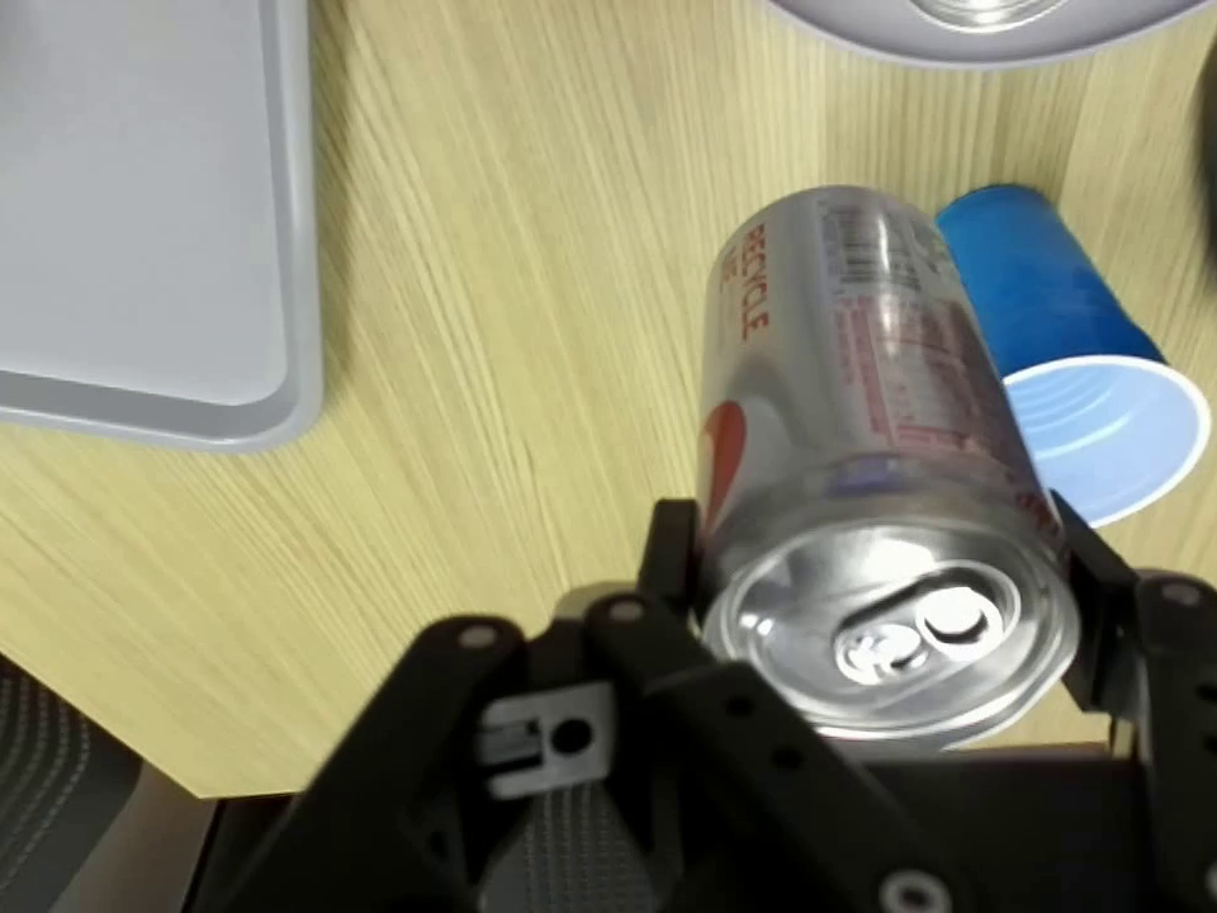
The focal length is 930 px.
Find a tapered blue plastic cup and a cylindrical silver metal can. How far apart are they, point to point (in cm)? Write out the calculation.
Tapered blue plastic cup: at (1064, 332), depth: about 29.1 cm
Cylindrical silver metal can: at (879, 436), depth: about 13.6 cm
Offset in the image plane: about 9.7 cm
Depth offset = 29.1 - 13.6 = 15.5 cm
Straight-line distance = sqrt(offset in the image plane^2 + depth offset^2) = sqrt(9.7^2 + 15.5^2) = 18.3 cm
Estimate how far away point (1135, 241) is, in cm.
38.9
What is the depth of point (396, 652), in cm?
63.6
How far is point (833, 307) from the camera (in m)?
0.160
